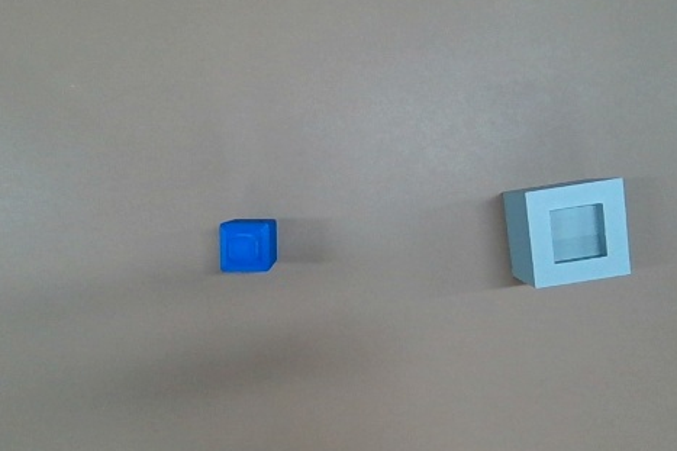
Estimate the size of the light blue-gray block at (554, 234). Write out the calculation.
Actual size ≈ 10.8 cm
Endpoints: (509, 240), (626, 226)
Size in pixels = √((626 − 509)² + (240 − 226)²) = 118 px
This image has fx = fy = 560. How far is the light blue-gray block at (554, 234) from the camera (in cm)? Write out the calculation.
Depth = focal length × actual size ÷ size in pixels = 560 × 10.8 ÷ 118 = 51.3 cm
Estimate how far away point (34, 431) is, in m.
0.613
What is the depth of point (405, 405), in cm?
61.7
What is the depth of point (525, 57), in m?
0.564
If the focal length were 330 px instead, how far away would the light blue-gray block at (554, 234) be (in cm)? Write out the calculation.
Depth = focal length × actual size ÷ size in pixels = 330 × 10.8 ÷ 118 = 30.2 cm
